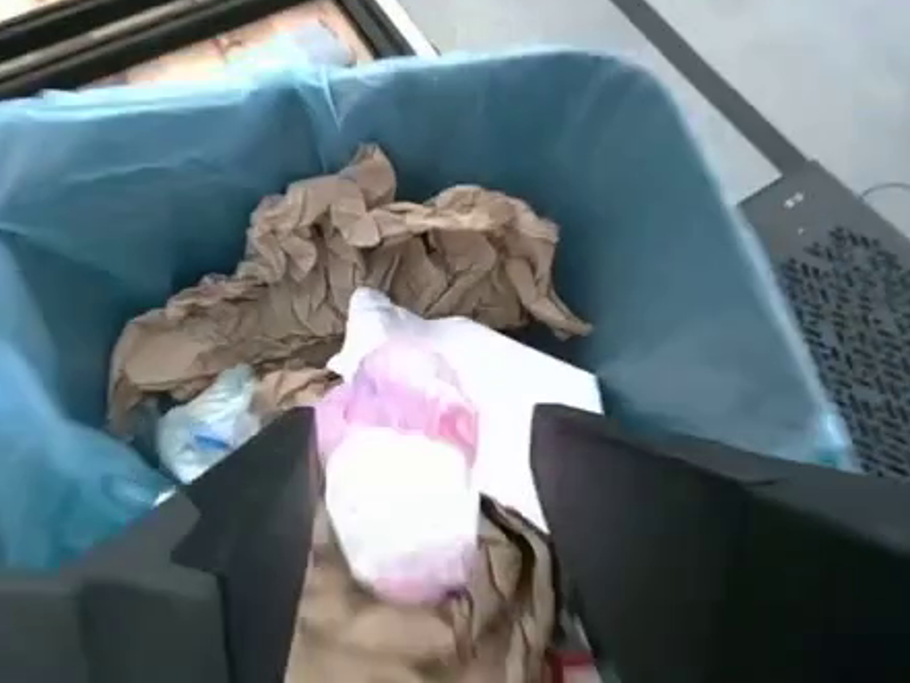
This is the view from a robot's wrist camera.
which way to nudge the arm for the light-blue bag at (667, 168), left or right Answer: I'm going with right.
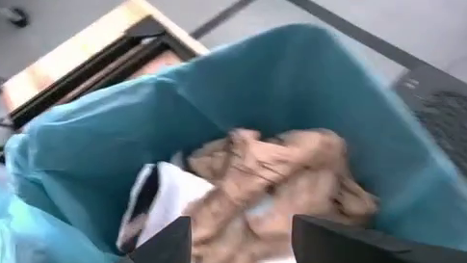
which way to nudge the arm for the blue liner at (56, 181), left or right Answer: I'm going with left.
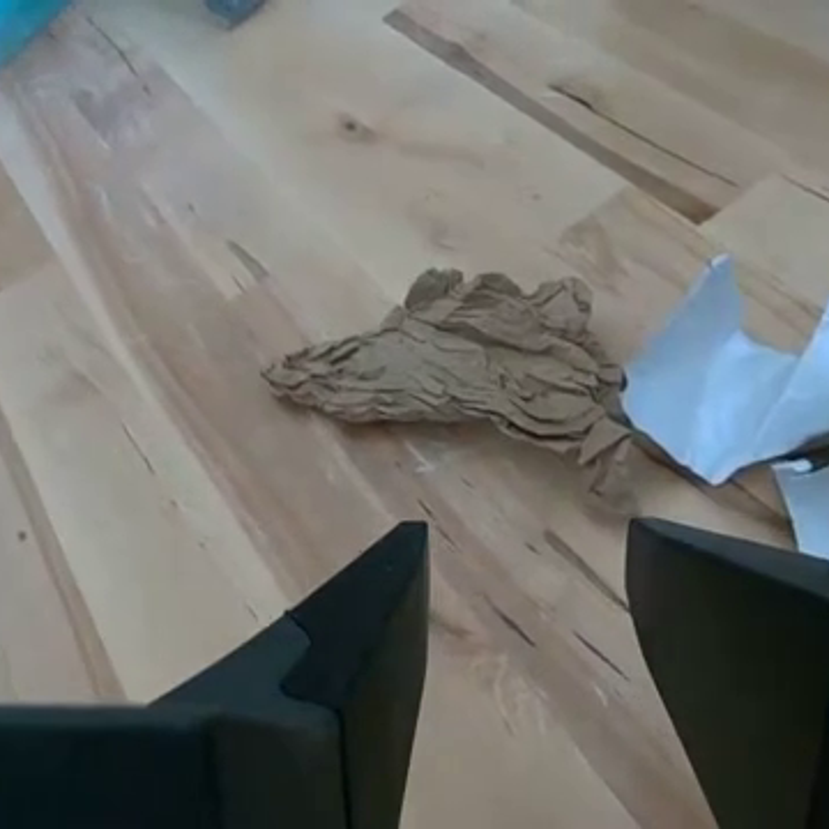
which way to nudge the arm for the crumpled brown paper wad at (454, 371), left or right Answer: I'm going with left.
